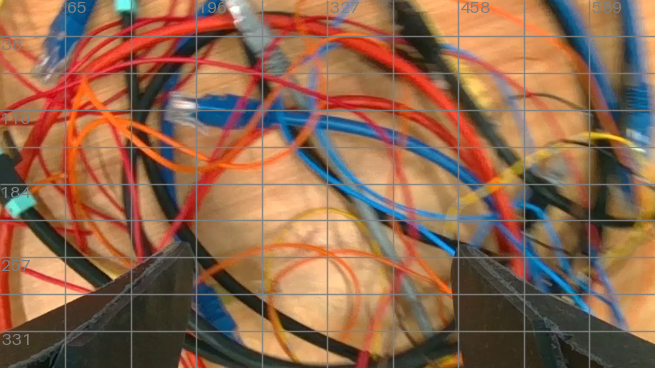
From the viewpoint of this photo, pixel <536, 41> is 29.9cm away.
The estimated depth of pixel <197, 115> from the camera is 25.0cm.
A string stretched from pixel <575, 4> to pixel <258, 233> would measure 21.1cm.
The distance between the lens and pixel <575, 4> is 30.4cm.
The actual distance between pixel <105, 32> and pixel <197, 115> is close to 5.4cm.
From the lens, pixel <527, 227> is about 28.5cm away.
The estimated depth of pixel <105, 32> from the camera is 24.4cm.
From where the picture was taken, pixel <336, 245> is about 26.9cm away.
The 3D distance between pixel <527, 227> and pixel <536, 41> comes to 10.0cm.
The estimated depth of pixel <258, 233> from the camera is 26.0cm.
